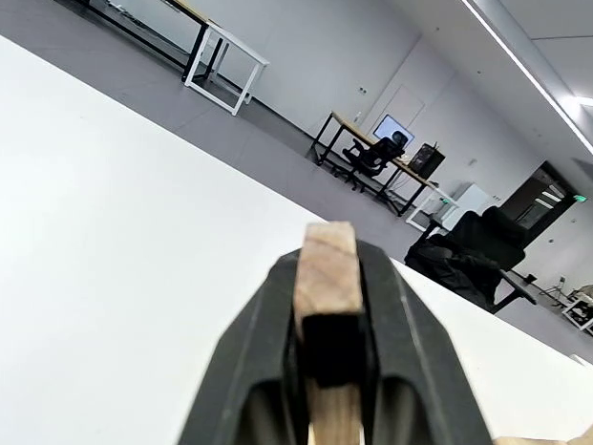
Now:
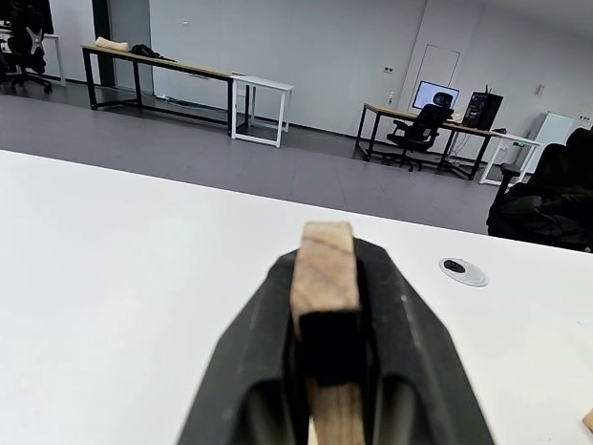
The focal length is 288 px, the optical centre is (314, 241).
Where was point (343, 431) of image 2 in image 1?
moved
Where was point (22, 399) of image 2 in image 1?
out of view
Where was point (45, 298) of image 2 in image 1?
out of view
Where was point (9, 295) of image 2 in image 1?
out of view
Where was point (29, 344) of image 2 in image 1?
out of view
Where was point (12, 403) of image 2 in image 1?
out of view
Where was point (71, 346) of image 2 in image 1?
out of view
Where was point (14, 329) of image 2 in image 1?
out of view
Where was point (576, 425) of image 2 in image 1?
out of view
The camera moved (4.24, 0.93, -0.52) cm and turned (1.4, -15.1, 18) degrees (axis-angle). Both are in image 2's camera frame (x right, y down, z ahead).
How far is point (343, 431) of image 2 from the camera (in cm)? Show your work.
Match in image 1: it moved, so can't triangulate
Depth ≈ 7.2 cm
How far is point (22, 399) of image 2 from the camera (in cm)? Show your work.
Match in image 1: out of view, so can't triangulate
Depth ≈ 15.6 cm
